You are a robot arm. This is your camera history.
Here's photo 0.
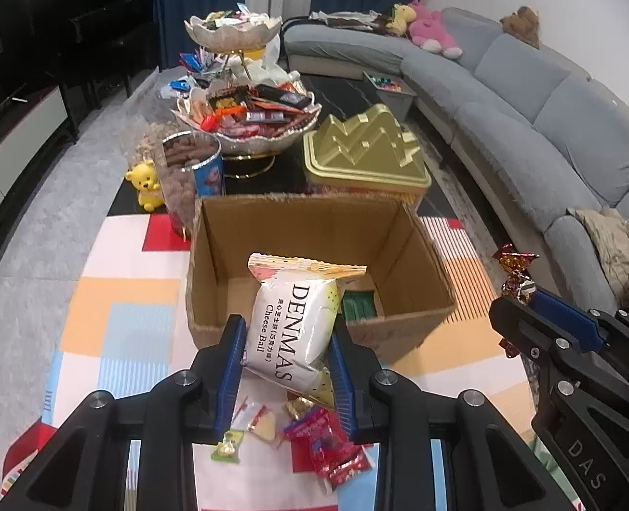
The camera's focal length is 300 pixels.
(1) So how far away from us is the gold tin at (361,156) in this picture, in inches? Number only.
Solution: 16.1
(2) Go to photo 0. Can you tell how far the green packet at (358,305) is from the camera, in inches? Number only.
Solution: 14.9
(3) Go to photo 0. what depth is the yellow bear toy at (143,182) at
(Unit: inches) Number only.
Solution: 16.3
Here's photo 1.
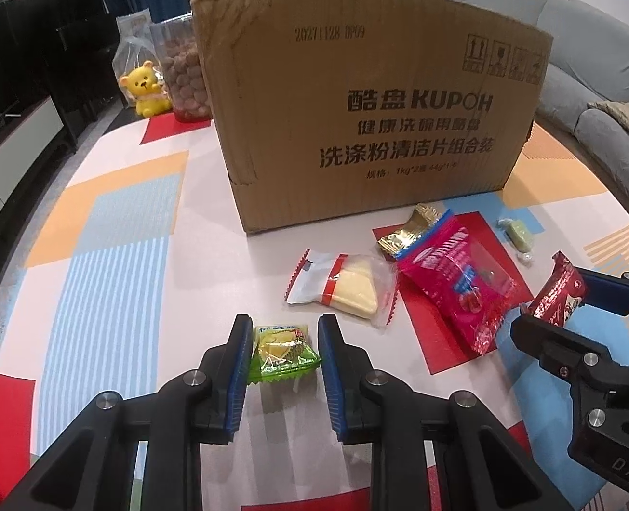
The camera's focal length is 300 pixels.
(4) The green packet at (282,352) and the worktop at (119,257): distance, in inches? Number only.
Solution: 6.2
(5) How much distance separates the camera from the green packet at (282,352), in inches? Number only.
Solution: 4.8
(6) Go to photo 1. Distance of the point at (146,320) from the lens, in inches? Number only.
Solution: 6.2
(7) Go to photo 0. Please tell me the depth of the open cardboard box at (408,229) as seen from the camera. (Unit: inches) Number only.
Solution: 12.9
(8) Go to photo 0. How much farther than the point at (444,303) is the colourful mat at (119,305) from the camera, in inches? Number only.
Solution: 3.2
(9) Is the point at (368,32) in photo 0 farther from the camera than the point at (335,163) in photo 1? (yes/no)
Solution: yes
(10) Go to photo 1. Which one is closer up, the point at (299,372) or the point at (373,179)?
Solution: point at (299,372)
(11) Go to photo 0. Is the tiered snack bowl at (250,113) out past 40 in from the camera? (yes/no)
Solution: no
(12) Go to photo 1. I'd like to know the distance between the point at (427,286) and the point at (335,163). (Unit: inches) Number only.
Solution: 3.4
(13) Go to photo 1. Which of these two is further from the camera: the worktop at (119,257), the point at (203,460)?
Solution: worktop at (119,257)
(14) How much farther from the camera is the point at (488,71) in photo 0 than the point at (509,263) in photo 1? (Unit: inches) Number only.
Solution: 49.9
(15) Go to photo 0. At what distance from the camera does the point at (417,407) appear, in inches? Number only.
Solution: 2.7
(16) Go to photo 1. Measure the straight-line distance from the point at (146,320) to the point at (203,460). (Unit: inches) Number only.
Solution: 3.6
